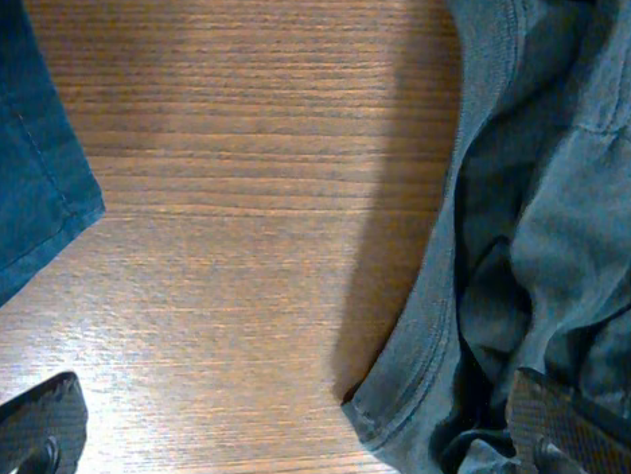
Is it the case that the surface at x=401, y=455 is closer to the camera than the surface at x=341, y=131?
No.
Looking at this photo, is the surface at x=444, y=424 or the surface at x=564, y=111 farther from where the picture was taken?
The surface at x=444, y=424, it's more distant.
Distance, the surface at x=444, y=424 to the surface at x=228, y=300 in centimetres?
About 12cm.
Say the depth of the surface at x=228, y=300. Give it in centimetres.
The surface at x=228, y=300 sits about 20cm away.
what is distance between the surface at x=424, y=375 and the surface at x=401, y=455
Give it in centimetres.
Around 5cm.
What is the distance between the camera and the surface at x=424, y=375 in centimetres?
Maybe 21cm.
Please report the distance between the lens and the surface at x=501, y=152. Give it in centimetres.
Estimated at 19cm.
